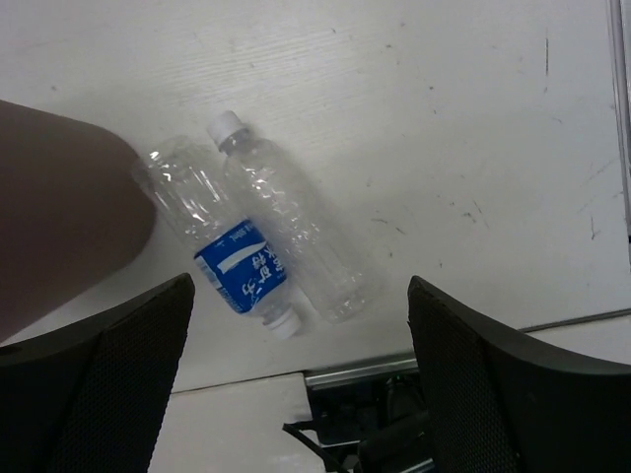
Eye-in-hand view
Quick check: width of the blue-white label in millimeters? About 60 millimetres
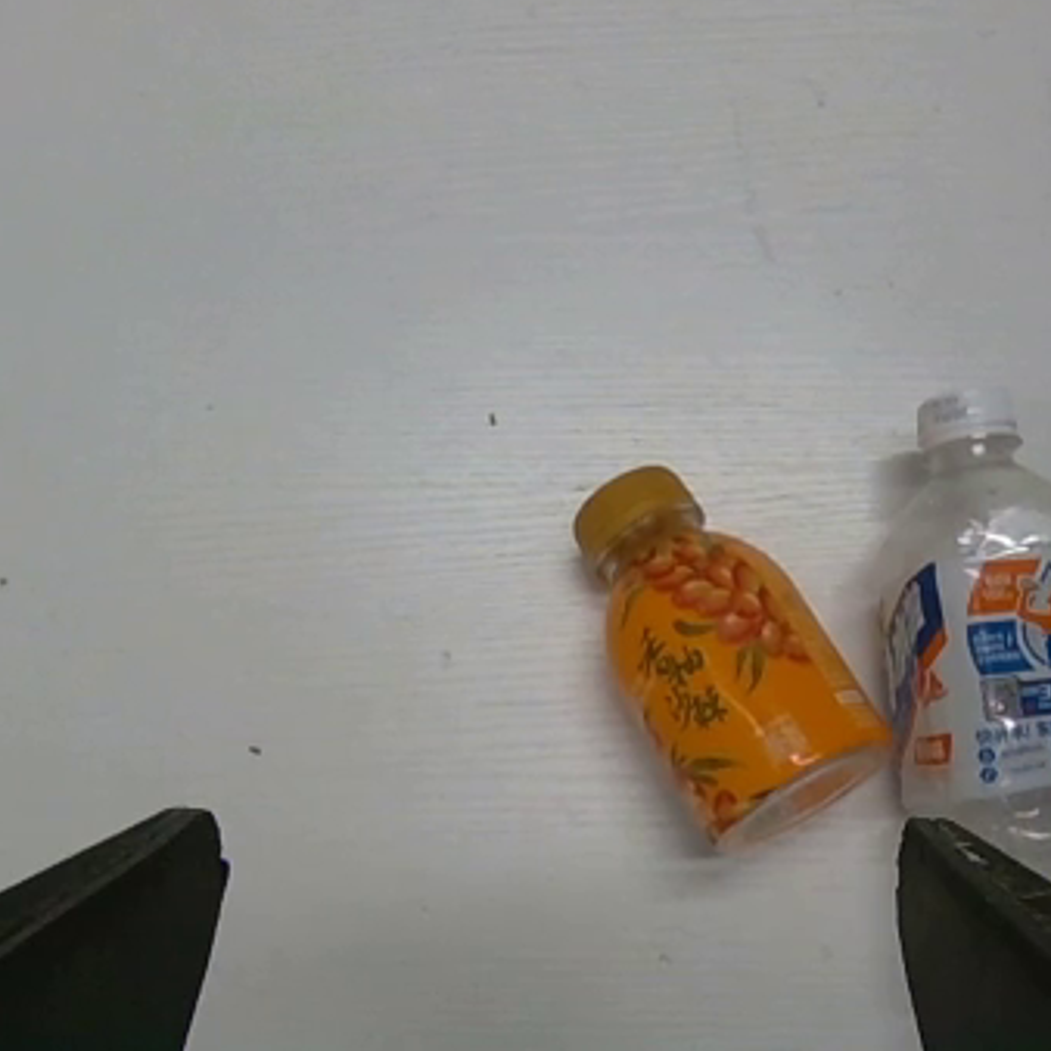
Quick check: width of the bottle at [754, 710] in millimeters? About 59 millimetres
